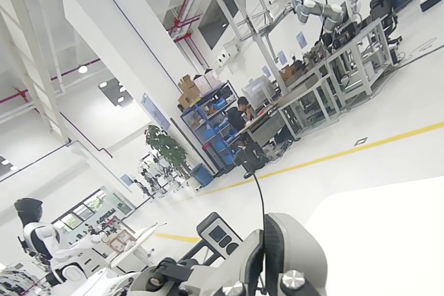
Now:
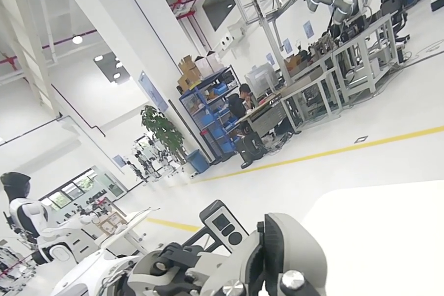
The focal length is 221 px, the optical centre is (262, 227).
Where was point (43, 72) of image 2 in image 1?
[52, 102]
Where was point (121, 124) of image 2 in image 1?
[127, 145]
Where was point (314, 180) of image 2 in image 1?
[316, 185]
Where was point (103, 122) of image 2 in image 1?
[109, 144]
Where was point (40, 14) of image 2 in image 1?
[46, 48]
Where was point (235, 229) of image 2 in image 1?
[231, 240]
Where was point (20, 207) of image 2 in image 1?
[34, 231]
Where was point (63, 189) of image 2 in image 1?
[74, 211]
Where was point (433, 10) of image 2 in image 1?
[423, 10]
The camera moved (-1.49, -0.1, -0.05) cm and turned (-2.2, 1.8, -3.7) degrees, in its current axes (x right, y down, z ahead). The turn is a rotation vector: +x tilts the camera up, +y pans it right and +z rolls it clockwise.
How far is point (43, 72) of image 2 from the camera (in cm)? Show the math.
Match in image 1: (52, 102)
Lens distortion: small
Corrected for the turn = (52, 102) rotated by (2.2, -1.8, 3.7) degrees = (42, 72)
Disparity in x = 42 - 43 = -1 px, too small to triangulate
Depth by eye ~ 496.7 cm
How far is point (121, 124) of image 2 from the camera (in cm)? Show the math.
Match in image 1: (127, 145)
Lens distortion: small
Corrected for the turn = (127, 145) rotated by (2.2, -1.8, 3.7) degrees = (121, 124)
Disparity in x = 121 - 121 = 0 px, too small to triangulate
Depth by eye ~ 578.7 cm
